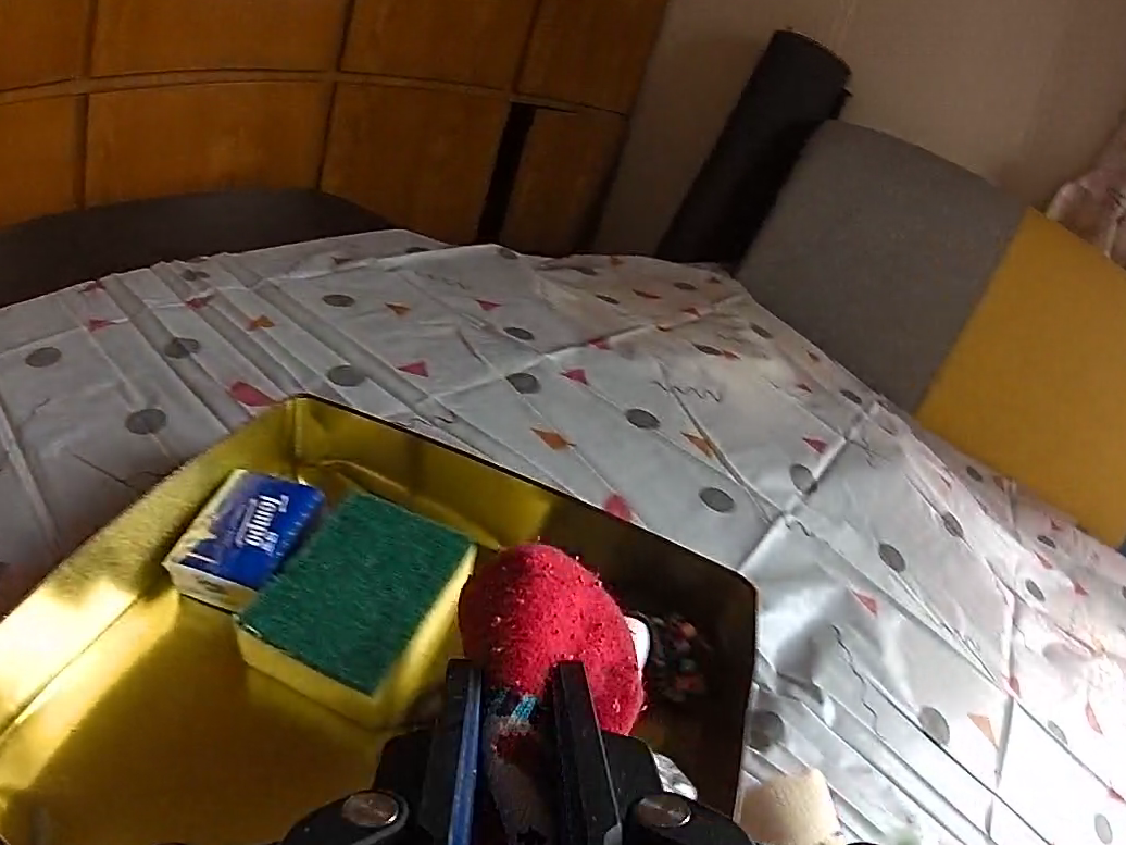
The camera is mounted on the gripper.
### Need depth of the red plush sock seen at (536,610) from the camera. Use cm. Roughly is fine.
13 centimeters

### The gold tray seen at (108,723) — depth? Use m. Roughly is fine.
0.23 meters

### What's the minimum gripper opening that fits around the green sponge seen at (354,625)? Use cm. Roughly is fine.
8 centimeters

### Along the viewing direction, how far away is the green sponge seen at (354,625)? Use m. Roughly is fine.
0.27 meters

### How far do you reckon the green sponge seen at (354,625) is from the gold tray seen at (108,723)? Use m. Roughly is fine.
0.12 meters

